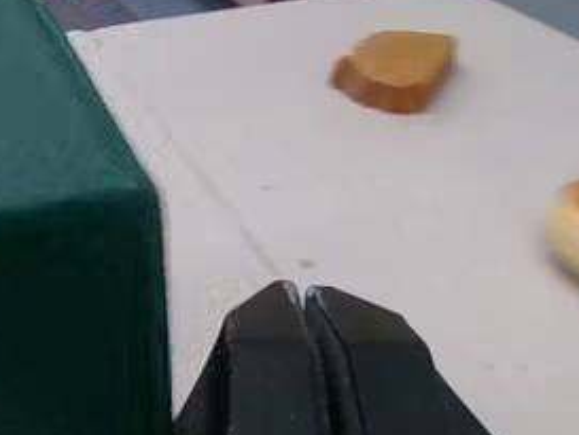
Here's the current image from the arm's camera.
* **point (389, 393) distance to camera:** 71 mm.
* **point (363, 325) distance from lens:** 80 mm.
* **point (128, 3) camera distance:** 1197 mm.
* **deeper object, point (132, 274) vs point (344, 64):** Point (344, 64).
* **depth at point (37, 232):** 63 mm.
* **Euclidean distance point (344, 64) to point (64, 249):** 599 mm.
* **lens-to-point (64, 249) distance:** 64 mm.
* **range point (363, 325) to point (128, 3):** 1187 mm.
